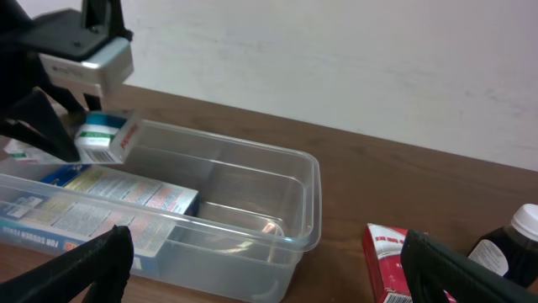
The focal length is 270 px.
Input: So is the container near <230, 252> left of the fingers, or right of them?
Output: Left
Input: Is the container near <230, 252> beyond where the jaws end up after a 0.05 meters advance along their pointing direction? Yes or no?
Output: Yes
